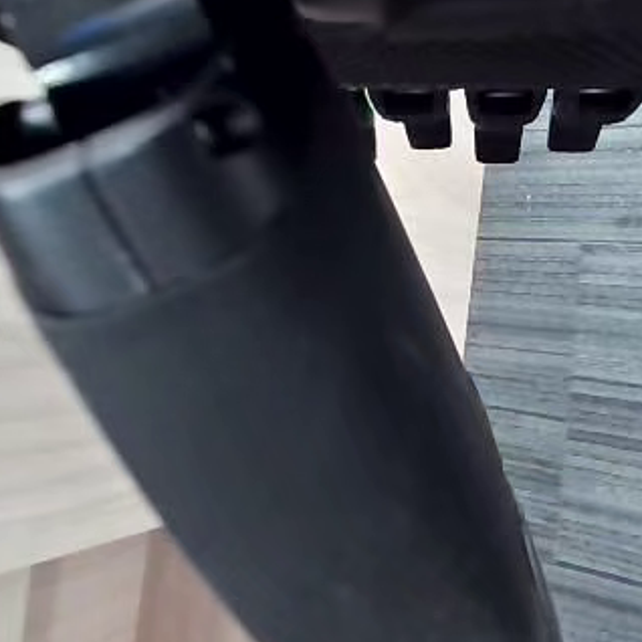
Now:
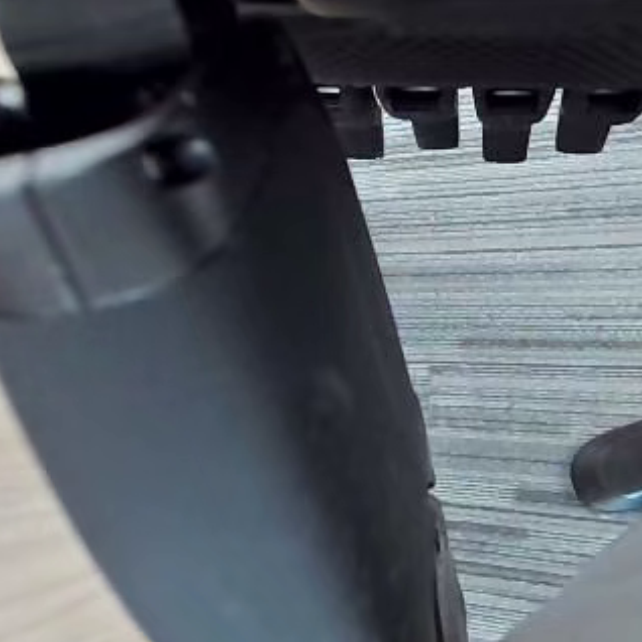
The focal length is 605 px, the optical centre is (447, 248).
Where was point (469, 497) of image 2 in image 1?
[616, 374]
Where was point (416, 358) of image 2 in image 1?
[566, 237]
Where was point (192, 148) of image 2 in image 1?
moved
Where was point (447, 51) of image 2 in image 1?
on the gripper
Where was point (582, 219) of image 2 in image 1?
out of view
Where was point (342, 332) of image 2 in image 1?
on the gripper
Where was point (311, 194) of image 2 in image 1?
on the gripper
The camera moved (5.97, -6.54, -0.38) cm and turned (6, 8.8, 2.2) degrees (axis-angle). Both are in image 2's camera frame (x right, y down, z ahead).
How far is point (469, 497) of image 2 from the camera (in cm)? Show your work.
Same point in image 1: (616, 374)
Lens distortion: small
With the camera's turn undone = (616, 374) rotated by (-6, -8.8, -2.2) degrees = (528, 432)
Parallax in y = 432 - 497 = -65 px
Pixels from centre = 432 - 248 = 184 px
Depth = (focal length * move down - pixels from centre * move ahead) / parallax = (605 * (-6.54) - 184 * (-0.38)) / (-65) = (-3956.7 - (-69.92)) / (-65) = -3886.78 / (-65) = 59.8 cm
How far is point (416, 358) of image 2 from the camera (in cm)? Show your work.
Same point in image 1: (566, 237)
Lens distortion: small
With the camera's turn undone = (566, 237) rotated by (-6, -8.8, -2.2) degrees = (472, 297)
Parallax in y = 297 - 358 = -61 px
Pixels from centre = 297 - 248 = 49 px
Depth = (focal length * move down - pixels from centre * move ahead) / parallax = (605 * (-6.54) - 49 * (-0.38)) / (-61) = (-3956.7 - (-18.62)) / (-61) = -3938.08 / (-61) = 64.6 cm
